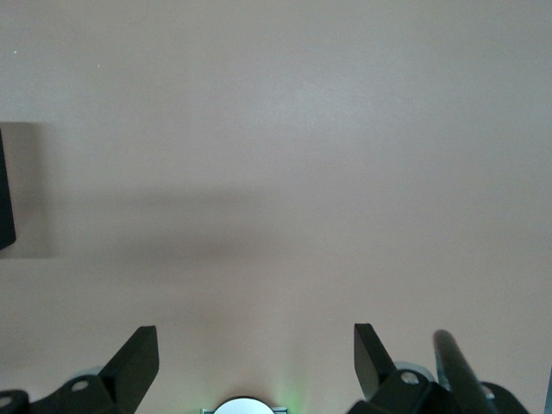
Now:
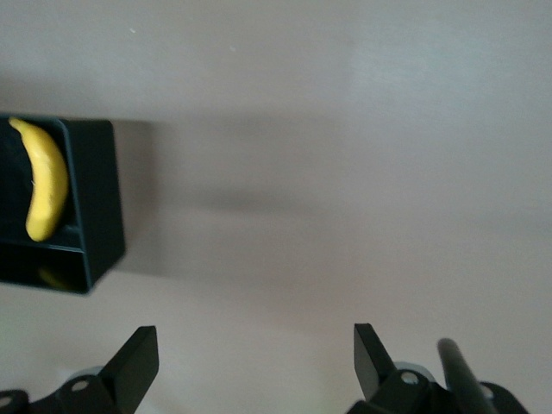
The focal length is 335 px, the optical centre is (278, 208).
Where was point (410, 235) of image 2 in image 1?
[247, 196]
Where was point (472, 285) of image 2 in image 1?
[298, 230]
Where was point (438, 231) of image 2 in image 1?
[266, 191]
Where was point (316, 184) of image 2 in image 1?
[172, 163]
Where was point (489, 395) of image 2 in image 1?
on the gripper
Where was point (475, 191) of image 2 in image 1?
[285, 158]
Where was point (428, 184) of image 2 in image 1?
[252, 156]
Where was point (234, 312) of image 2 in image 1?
[119, 282]
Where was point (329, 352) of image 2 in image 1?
[204, 305]
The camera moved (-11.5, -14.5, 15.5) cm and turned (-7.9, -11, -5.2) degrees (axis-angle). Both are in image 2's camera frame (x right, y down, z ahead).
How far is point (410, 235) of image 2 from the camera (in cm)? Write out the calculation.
Same point in image 1: (247, 196)
Lens distortion: small
Corrected for the turn = (247, 196) rotated by (7.9, 11, 5.2) degrees = (315, 149)
Parallax in x = 315 - 410 = -95 px
Pixels from centre = 315 - 278 = 37 px
Depth = (focal length × move right - pixels from centre × move ahead) / parallax = (335 × (-11.5) - 37 × 15.5) / (-95) = (-3852.5 - 573.5) / (-95) = -4426 / (-95) = 46.6 cm
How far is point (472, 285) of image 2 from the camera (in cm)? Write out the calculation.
Same point in image 1: (298, 230)
Lens distortion: small
Corrected for the turn = (298, 230) rotated by (7.9, 11, 5.2) degrees = (364, 188)
Parallax in x = 364 - 472 = -108 px
Pixels from centre = 364 - 278 = 86 px
Depth = (focal length × move right - pixels from centre × move ahead) / parallax = (335 × (-11.5) - 86 × 15.5) / (-108) = (-3852.5 - 1333) / (-108) = -5185.5 / (-108) = 48.0 cm
